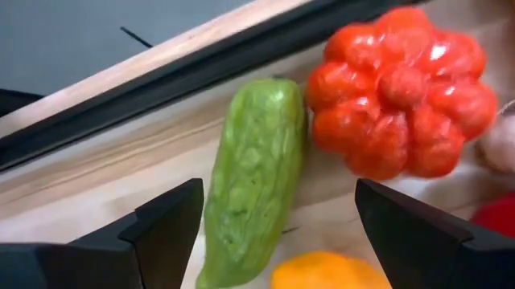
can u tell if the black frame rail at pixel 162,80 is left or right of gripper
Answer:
left
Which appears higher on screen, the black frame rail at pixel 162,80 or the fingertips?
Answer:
the black frame rail at pixel 162,80
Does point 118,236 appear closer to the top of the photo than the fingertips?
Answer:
no
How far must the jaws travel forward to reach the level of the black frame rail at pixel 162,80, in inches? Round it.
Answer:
3 inches
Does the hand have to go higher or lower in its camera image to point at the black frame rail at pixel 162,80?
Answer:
up
